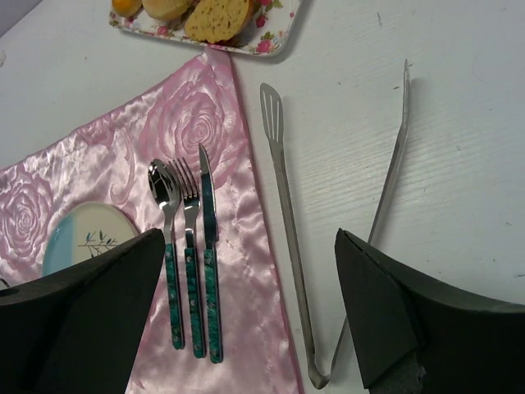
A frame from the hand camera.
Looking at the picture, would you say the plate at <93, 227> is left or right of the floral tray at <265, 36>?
left
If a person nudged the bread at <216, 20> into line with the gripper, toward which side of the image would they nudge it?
right
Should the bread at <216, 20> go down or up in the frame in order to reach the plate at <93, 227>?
down
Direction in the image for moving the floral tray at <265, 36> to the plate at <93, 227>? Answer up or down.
down
